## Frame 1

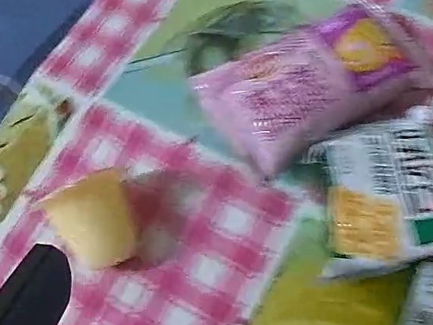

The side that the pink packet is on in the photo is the right.
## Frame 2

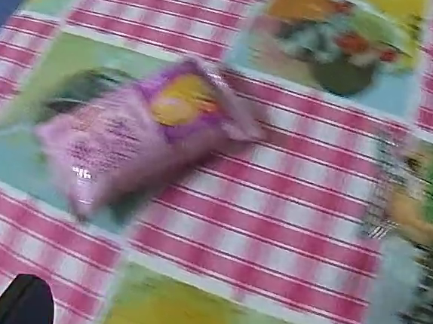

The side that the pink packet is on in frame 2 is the left.
